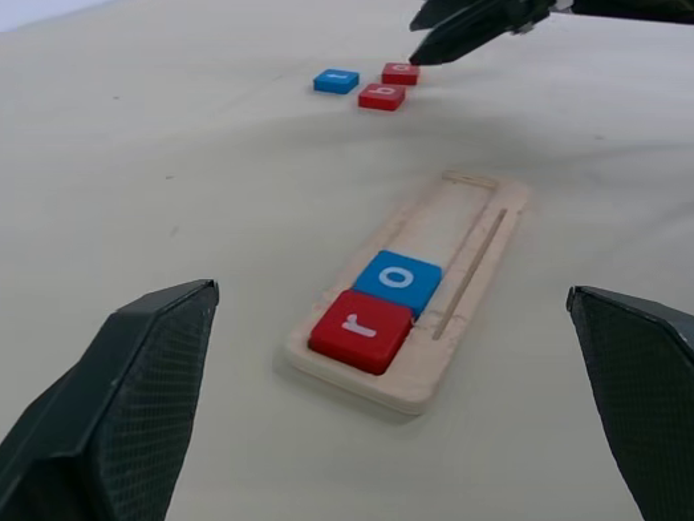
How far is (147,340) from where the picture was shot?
0.230ft

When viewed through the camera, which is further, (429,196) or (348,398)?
(429,196)

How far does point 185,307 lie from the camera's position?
8.4 cm

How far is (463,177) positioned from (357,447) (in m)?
0.198

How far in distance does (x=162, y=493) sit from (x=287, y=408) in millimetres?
114

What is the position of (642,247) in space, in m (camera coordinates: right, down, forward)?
(0.154, -0.007, 0.268)

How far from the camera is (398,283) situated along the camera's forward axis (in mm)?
227

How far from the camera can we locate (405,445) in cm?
17.4

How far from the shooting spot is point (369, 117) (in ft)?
1.320

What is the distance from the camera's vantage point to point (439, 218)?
11.22 inches

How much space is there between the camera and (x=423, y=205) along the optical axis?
0.297 meters

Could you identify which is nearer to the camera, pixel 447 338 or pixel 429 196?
pixel 447 338

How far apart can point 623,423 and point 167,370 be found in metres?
0.070

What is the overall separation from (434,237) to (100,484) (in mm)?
227

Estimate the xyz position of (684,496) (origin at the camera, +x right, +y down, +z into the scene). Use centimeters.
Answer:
(4.4, 3.1, 6.6)

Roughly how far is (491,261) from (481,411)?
90 mm

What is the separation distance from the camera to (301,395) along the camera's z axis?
0.191 m

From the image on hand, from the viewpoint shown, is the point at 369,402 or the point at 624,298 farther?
the point at 369,402

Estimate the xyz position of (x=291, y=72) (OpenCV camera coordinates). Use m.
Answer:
(-0.051, -0.173, 0.486)

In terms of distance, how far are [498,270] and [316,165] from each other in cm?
14.3

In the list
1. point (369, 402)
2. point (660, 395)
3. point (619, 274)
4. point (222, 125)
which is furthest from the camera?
point (222, 125)

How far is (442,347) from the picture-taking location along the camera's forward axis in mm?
205

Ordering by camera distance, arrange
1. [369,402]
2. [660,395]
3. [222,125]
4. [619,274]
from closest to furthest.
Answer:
[660,395]
[369,402]
[619,274]
[222,125]
